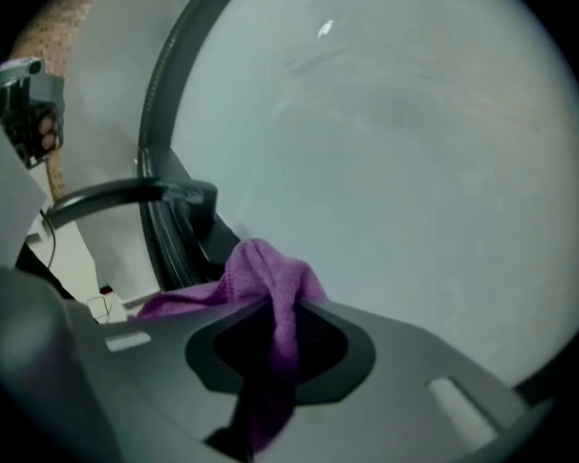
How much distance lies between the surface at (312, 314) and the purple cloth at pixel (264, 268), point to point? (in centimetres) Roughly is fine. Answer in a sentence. The distance from the surface at (312, 314) to the purple cloth at pixel (264, 268) is 5 centimeters.
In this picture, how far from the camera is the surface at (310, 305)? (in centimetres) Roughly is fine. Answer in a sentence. Measured from the camera, the surface at (310, 305) is 9 centimeters away.
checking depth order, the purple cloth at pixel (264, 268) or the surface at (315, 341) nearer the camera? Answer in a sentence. Weighing the purple cloth at pixel (264, 268) against the surface at (315, 341) for camera distance, the nearer is the surface at (315, 341).
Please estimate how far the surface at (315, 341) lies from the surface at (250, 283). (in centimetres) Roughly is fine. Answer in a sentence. Going straight from the surface at (315, 341) to the surface at (250, 283) covers 6 centimeters.
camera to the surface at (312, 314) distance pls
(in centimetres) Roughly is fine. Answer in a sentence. The surface at (312, 314) has a depth from the camera of 8 centimeters.
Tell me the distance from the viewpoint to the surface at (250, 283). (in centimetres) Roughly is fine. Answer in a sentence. Looking through the camera, the surface at (250, 283) is about 10 centimeters away.
